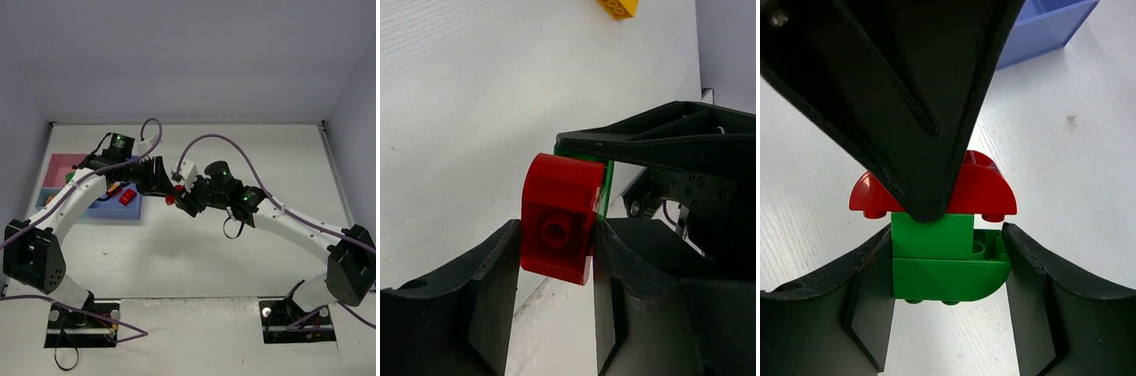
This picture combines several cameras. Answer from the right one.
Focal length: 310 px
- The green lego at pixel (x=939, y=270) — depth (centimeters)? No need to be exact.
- The camera is 12 cm from the green lego at pixel (x=939, y=270).
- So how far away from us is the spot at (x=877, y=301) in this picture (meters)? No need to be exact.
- It's about 0.10 m away.
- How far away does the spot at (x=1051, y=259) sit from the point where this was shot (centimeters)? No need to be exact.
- The spot at (x=1051, y=259) sits about 10 cm away.
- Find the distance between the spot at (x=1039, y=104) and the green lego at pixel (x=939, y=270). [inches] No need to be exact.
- The distance is about 11 in.
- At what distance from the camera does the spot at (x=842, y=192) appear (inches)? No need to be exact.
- Depth: 12 in.
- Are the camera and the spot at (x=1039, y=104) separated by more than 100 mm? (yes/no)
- Yes.
